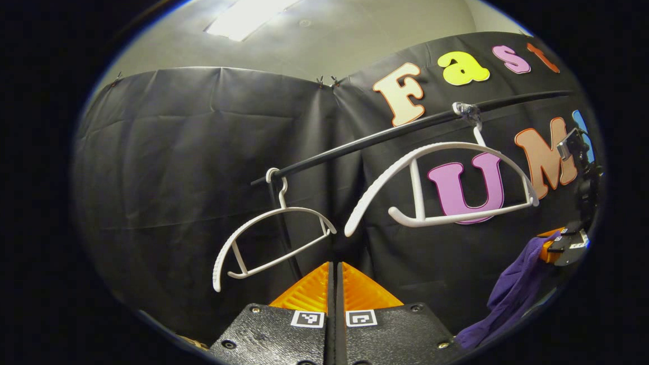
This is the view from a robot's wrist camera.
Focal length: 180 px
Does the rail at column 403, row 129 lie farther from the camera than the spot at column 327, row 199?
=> no
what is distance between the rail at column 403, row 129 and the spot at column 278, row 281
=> 23.9 inches
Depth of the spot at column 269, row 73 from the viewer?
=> 26.1 inches
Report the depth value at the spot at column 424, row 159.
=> 24.5 inches
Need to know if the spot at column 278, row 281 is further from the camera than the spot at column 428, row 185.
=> no
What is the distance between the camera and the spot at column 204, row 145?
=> 17.7 inches
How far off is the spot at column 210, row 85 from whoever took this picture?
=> 18.9 inches
